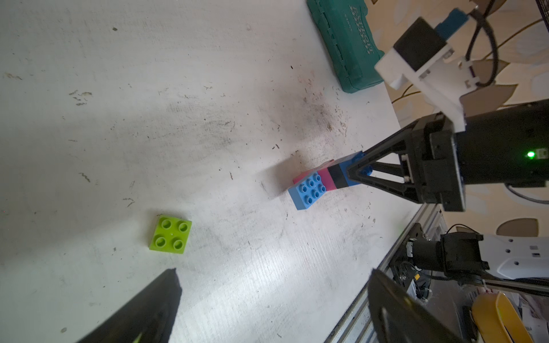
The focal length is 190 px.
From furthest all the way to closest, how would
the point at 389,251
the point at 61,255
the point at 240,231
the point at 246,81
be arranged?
1. the point at 389,251
2. the point at 246,81
3. the point at 240,231
4. the point at 61,255

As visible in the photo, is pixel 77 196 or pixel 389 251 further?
pixel 389 251

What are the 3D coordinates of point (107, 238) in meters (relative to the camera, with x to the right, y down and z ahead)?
(-0.158, 0.060, 0.181)

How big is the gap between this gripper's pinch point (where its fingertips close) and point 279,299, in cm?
20.6

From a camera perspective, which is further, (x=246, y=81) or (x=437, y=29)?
(x=246, y=81)

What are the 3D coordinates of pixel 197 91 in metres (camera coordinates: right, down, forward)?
(-0.104, -0.103, 0.262)

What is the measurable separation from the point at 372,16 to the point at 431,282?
79.7cm

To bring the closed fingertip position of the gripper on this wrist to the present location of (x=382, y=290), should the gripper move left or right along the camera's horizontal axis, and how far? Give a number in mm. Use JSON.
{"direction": "right", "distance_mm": 47}

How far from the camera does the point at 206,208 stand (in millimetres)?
236

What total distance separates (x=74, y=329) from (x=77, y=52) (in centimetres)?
24.6

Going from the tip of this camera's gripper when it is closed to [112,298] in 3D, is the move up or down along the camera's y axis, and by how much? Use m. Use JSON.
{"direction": "down", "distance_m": 0.058}

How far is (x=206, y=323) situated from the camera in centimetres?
21.1

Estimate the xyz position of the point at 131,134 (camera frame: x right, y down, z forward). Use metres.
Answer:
(-0.156, -0.038, 0.209)

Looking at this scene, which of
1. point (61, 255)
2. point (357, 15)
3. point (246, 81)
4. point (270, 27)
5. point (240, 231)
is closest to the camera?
point (61, 255)

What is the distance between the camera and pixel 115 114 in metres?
0.205

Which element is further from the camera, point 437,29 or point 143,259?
point 143,259

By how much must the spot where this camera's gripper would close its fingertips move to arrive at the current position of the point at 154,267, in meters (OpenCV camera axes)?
(-0.122, 0.042, 0.101)

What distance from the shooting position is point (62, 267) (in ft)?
0.530

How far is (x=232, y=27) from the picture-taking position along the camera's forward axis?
1.047ft

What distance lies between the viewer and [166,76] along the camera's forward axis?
24.3 cm

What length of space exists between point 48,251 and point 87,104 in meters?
0.132

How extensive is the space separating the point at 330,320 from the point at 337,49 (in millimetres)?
510

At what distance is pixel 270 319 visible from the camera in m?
0.253

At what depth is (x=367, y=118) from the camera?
0.508 m

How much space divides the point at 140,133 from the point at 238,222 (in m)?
0.152

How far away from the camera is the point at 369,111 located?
0.522 meters

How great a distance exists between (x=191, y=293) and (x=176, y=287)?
0.144 meters
